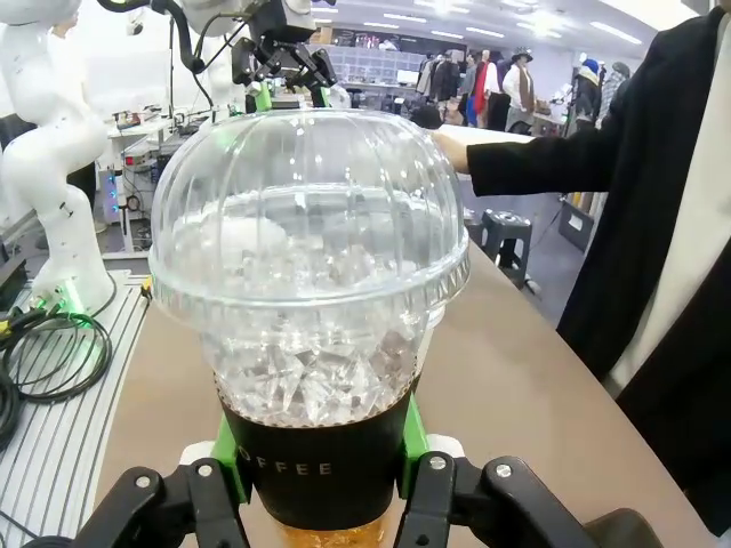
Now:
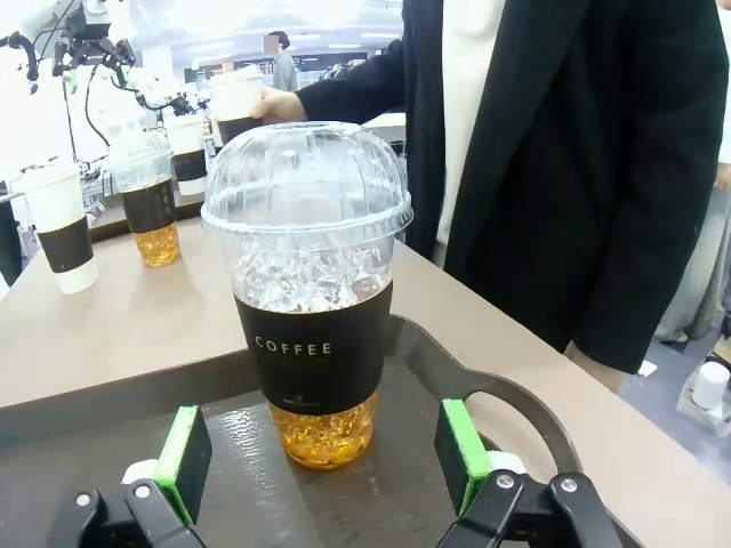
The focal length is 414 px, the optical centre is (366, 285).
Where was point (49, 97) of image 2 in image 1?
[150, 42]
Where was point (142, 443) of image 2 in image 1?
out of view
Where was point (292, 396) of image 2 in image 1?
moved
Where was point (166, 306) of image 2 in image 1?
hidden
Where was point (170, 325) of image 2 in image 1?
hidden
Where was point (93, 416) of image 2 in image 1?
out of view
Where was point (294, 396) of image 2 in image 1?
moved
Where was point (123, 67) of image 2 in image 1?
[324, 90]
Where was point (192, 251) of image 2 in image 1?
hidden
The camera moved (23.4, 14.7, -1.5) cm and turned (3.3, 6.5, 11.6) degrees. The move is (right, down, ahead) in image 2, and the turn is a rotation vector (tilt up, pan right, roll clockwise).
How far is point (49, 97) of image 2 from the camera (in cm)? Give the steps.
Match in image 1: (150, 42)
Lens distortion: too large to triangulate
Depth ≈ 187.3 cm
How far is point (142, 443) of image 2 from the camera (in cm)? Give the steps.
Match in image 1: out of view, so can't triangulate
Depth ≈ 23.9 cm
